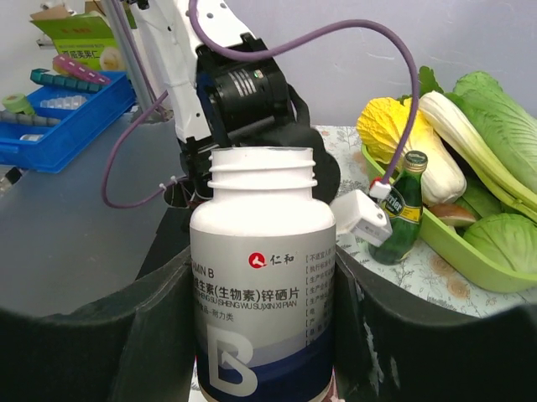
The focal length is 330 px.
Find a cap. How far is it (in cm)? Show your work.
Location: (414, 163)
Endpoints: (405, 160), (426, 163)
Size in the image = √((426 − 405)² + (163 − 160)²) = 21 px
True size ≈ 2.4 cm
Distance = focal length × true size ÷ size in the image = 330 × 2.4 ÷ 21 = 37.7 cm
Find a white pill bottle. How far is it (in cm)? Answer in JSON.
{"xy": [263, 238], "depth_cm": 9.2}
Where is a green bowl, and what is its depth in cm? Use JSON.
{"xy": [480, 270], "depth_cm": 42.4}
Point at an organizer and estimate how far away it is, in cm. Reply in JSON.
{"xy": [49, 154], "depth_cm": 68.0}
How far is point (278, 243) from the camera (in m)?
0.093
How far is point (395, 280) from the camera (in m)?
0.481
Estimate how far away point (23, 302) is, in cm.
49.6
